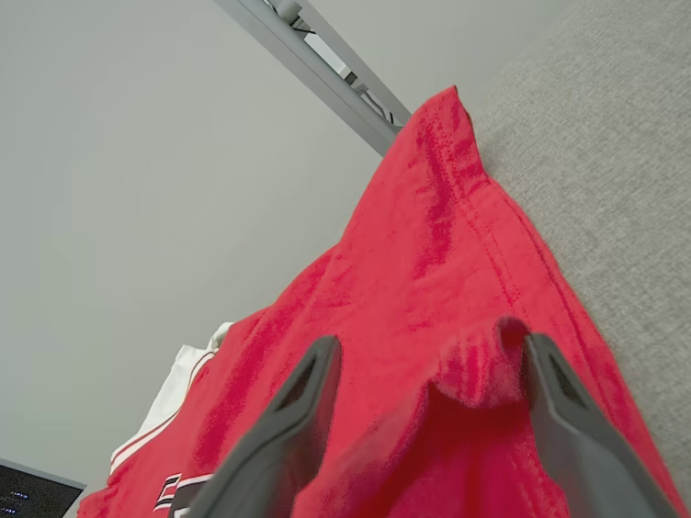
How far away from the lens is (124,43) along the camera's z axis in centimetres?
55.7

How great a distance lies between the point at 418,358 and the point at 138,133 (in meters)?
0.573

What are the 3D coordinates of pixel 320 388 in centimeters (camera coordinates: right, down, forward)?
(-0.5, 2.5, 9.0)

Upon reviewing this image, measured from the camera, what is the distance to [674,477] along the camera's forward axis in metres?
0.081

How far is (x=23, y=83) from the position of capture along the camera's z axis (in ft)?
1.916

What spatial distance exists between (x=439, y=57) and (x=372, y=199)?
0.411m

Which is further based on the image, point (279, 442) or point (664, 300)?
point (664, 300)

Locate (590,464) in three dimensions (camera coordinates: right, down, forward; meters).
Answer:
(0.038, 0.033, 0.065)

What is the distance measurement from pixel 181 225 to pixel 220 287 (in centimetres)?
11.5

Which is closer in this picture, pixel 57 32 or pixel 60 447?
pixel 57 32

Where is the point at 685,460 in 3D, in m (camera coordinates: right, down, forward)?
(0.070, 0.042, 0.081)

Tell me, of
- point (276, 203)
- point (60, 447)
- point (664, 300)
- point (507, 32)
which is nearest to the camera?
point (664, 300)

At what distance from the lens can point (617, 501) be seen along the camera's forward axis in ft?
0.192

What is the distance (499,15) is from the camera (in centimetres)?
51.7

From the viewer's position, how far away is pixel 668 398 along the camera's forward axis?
90 millimetres

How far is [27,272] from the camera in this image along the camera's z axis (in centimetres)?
72.9

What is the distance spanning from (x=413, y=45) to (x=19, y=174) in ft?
1.733

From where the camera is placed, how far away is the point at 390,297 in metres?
0.184

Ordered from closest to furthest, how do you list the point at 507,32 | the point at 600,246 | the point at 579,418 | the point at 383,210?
the point at 579,418 → the point at 600,246 → the point at 383,210 → the point at 507,32

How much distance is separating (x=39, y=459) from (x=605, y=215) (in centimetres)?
116.4

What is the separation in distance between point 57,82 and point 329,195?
13.37 inches

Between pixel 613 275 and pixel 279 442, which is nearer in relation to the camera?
pixel 279 442

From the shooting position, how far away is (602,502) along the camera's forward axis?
0.060 meters
